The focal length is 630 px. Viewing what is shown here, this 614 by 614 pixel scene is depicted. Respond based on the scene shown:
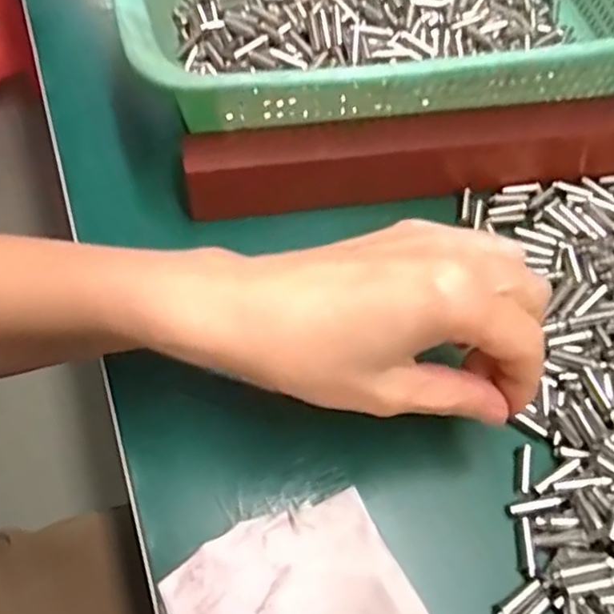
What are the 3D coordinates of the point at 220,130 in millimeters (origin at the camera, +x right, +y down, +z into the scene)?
(-43, -88, 311)

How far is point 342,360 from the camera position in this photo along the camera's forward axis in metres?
0.202

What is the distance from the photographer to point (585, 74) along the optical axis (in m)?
0.318

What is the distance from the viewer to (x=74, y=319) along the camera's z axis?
0.224 metres

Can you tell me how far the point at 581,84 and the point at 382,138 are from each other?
0.358ft

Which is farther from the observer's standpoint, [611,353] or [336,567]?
[611,353]

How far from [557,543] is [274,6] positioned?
12.04 inches

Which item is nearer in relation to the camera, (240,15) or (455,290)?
(455,290)

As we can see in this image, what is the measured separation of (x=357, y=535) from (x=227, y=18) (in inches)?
11.02

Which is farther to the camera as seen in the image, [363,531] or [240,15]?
[240,15]

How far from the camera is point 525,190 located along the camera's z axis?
0.342 m

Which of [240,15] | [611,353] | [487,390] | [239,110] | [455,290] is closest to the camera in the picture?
[455,290]

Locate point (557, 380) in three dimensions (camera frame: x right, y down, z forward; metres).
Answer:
(0.109, 0.032, 0.282)

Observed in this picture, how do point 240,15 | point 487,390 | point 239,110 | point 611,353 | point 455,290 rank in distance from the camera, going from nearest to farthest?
point 455,290 → point 487,390 → point 611,353 → point 239,110 → point 240,15

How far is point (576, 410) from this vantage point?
0.262 m

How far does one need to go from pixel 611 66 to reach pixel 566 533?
223 millimetres

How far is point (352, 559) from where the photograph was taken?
243 millimetres

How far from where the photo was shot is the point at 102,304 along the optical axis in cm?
21.9

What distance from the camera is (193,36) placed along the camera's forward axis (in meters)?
0.365

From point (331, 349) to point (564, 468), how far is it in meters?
0.123

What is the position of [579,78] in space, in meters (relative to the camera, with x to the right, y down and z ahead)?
(0.137, -0.115, 0.321)

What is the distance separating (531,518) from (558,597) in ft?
0.093

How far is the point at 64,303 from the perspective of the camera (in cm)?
22.1
